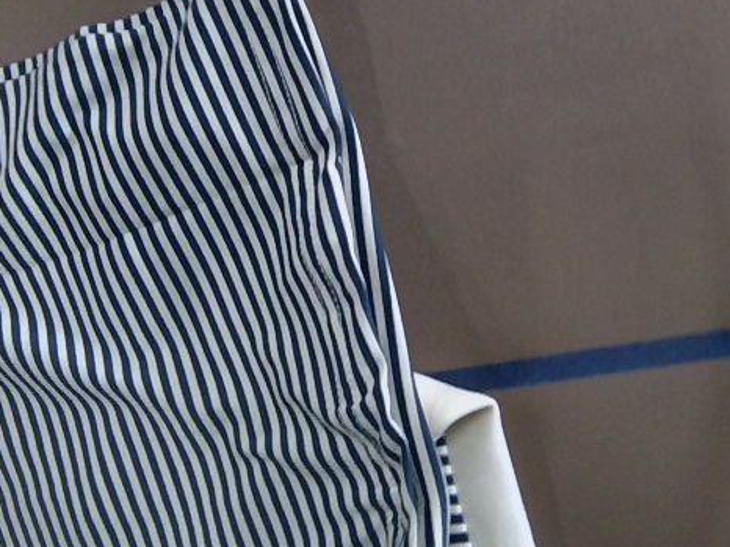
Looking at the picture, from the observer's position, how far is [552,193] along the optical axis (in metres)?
0.254

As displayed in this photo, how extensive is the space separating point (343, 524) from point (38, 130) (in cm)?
18.6

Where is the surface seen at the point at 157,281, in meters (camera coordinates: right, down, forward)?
(-0.079, 0.003, 0.277)

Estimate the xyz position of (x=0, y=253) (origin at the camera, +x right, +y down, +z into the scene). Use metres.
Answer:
(-0.142, -0.008, 0.283)

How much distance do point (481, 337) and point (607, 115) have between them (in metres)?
0.088

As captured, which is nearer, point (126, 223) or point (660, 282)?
point (660, 282)

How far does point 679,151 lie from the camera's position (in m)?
0.246

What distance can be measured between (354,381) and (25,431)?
0.442 feet

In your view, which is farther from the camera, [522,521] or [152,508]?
[152,508]

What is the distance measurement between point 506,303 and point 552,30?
9.6 cm

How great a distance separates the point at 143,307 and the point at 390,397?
101 millimetres

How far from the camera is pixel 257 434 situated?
26.7cm

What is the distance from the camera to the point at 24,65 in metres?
0.283

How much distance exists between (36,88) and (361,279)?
14.5cm

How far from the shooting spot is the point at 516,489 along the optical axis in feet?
0.839

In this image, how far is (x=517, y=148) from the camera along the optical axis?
0.837ft

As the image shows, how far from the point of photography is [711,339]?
245 mm

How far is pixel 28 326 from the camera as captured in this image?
11.06 inches

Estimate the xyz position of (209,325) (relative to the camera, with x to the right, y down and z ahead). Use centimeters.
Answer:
(-5.9, 2.0, 27.3)

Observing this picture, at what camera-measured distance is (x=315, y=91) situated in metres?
0.261

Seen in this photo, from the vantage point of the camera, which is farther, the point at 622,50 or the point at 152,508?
the point at 152,508
